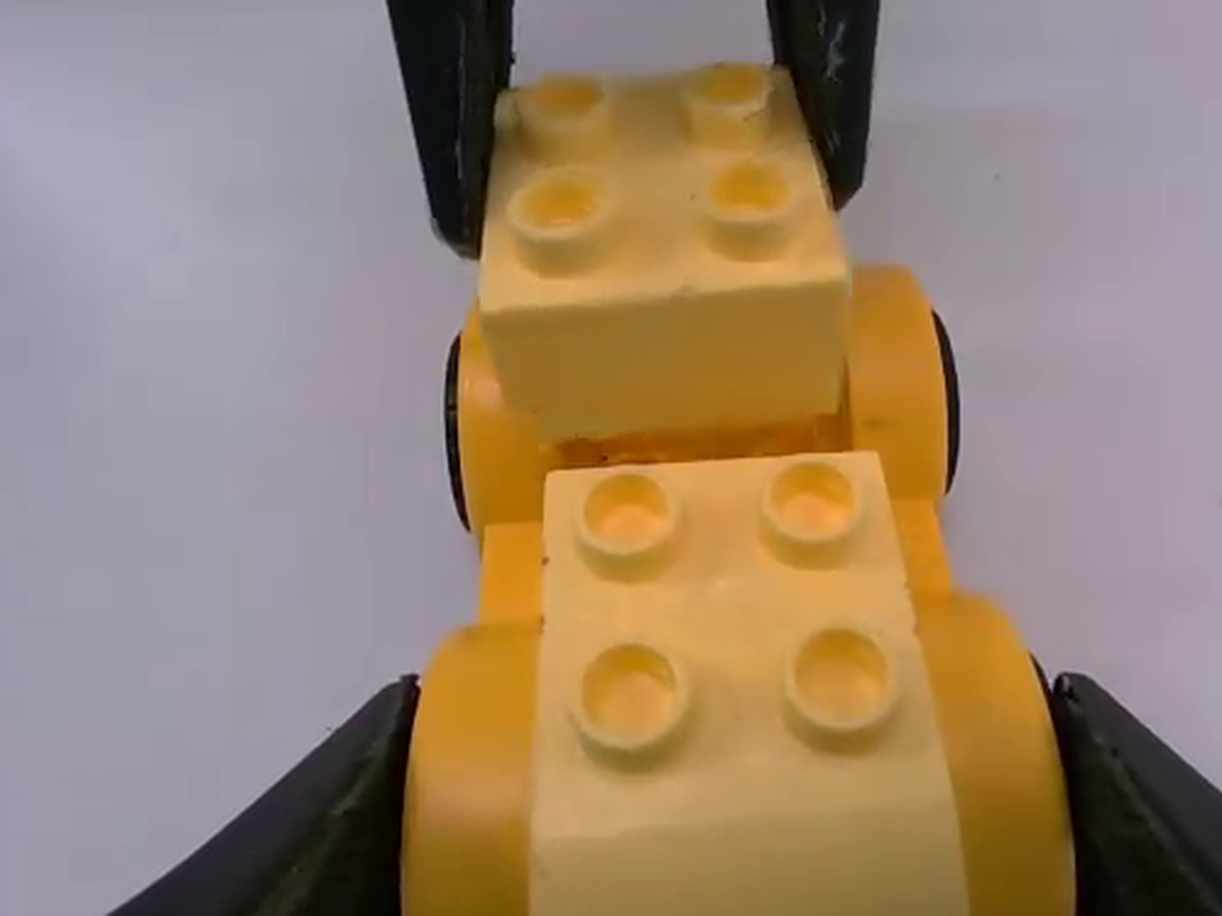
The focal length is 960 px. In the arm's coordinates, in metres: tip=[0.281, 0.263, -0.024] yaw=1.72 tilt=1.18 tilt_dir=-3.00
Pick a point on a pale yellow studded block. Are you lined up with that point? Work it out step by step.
Pale yellow studded block: at (730, 645)
Spot straight below the gripper: (744, 738)
Gap right in the image ≈ -0.002 m
Gap up in the image ≈ -0.001 m
Image right, in the arm's axes = (cos(yaw), sin(yaw)) = (cos(1.72), sin(1.72)) = (-0.149, 0.989)
Image up, in the arm's axes = (-sin(yaw), cos(yaw)) = (-0.989, -0.149)
Move = gap right × image right + gap up × image up = -0.002 × (-0.149, 0.989) + (-0.001) × (-0.989, -0.149) = (0.001, -0.002) m
Goal = tip + move = (0.281, 0.263) + (0.001, -0.002) = (0.282, 0.261) m
Length of the move = √(0.001² + (-0.002)²) = 0.002 m
Lined up (within 0.02 m)? 0.002 < 0.02, so yes
